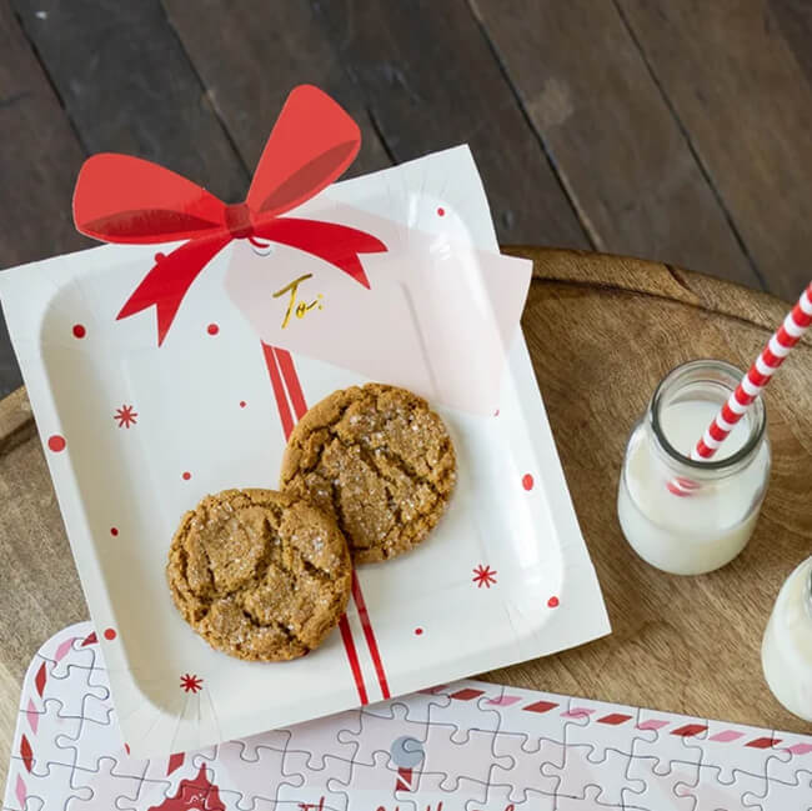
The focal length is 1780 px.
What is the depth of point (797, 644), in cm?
76.0
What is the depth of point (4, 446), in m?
0.822
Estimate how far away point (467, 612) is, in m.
0.810
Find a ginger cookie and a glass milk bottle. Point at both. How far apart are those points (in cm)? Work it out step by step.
Ginger cookie: pixel (260, 574), depth ≈ 80.6 cm
Glass milk bottle: pixel (710, 482), depth ≈ 74.5 cm
Difference across the image ≈ 19.8 cm
Depth difference = 80.6 - 74.5 = 6.1 cm
Total distance = √(difference across the image² + depth difference²) = √(19.8² + 6.1²) = 20.7 cm
